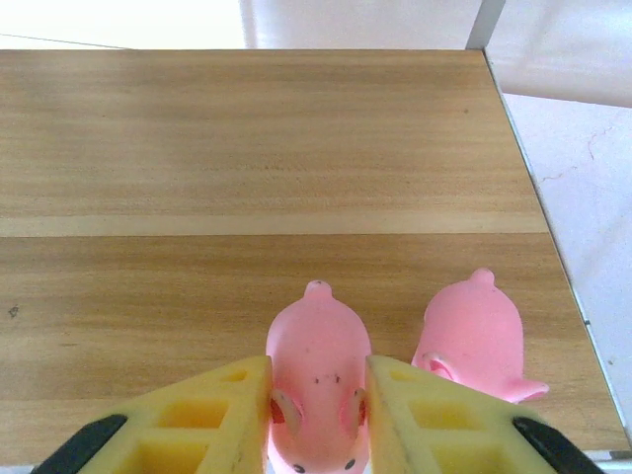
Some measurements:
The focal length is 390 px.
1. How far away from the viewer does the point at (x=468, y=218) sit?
Somewhere near 16.0 cm.
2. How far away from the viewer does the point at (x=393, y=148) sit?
Somewhere near 17.9 cm.
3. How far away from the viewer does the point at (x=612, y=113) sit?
Somewhere near 42.5 cm.
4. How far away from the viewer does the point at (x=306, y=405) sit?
Somewhere near 8.3 cm.
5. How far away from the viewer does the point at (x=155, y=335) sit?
Somewhere near 13.4 cm.
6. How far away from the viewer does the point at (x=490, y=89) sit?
Somewhere near 20.0 cm.
